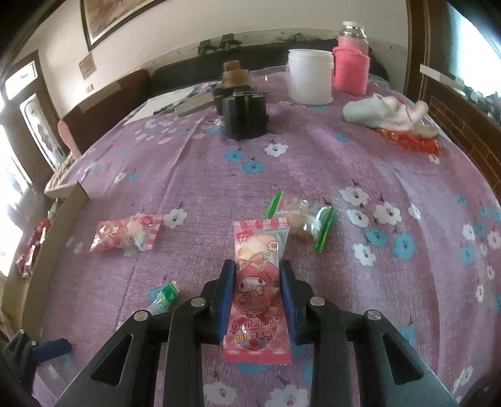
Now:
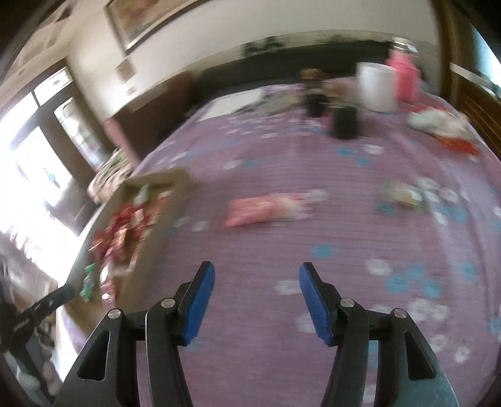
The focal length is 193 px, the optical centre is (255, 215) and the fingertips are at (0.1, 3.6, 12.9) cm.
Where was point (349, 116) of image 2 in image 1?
[244, 109]
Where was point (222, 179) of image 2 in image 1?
[106, 195]
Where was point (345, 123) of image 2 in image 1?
[241, 118]
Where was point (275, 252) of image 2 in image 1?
[118, 288]
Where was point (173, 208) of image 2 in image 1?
[62, 228]
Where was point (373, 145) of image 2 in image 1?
[280, 144]
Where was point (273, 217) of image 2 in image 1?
[120, 246]
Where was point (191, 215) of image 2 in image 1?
[76, 235]
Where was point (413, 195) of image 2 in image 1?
[308, 222]
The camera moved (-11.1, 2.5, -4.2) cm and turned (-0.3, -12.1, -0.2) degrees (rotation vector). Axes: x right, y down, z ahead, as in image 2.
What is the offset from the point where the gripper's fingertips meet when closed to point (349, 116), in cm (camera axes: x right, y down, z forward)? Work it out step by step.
Same point in image 1: (244, 109)
Lens distortion: too large to triangulate
Estimated depth ≈ 24.5 cm
Right of the camera ≈ 14.6 cm
Down from the camera ≈ -15.4 cm
Offset = (right, down, depth) − fingertips = (14.6, -15.4, 24.5) − (0.1, 3.6, 12.9) = (14.5, -19.0, 11.6) cm
Is that point where the fingertips would close? no
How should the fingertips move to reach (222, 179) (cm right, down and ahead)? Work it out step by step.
Same point in image 1: (106, 195)
Lens distortion: too large to triangulate
Estimated depth ≈ 29.5 cm
Right of the camera = (x − centre x) × depth / focal length = (222 − 255) × 29.5 / 193 = -5.0 cm
Down from the camera = (y − centre y) × depth / focal length = (179 − 215) × 29.5 / 193 = -5.5 cm
Offset = (right, down, depth) − fingertips = (-5.0, -5.5, 29.5) − (0.1, 3.6, 12.9) = (-5.1, -9.1, 16.6) cm
Is that point where the fingertips would close? no
